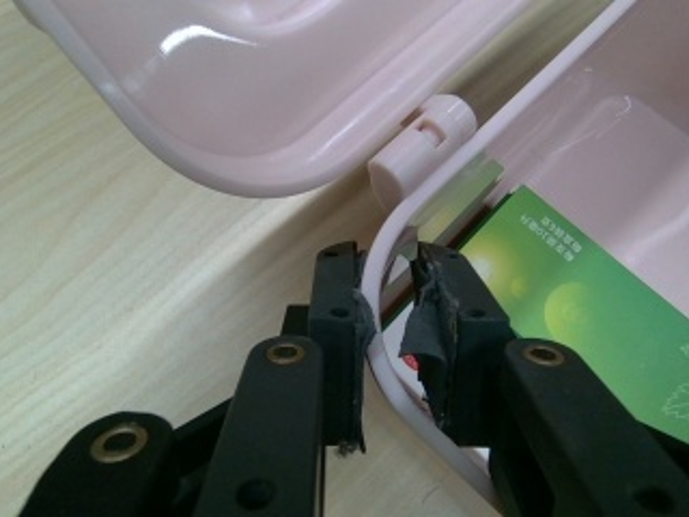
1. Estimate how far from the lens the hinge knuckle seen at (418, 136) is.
Approx. 4.2 inches.
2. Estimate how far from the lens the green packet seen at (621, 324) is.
Approx. 6.5 inches.
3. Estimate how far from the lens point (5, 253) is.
Approx. 8.0 inches.
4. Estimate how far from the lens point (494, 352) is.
Approx. 3.1 inches.
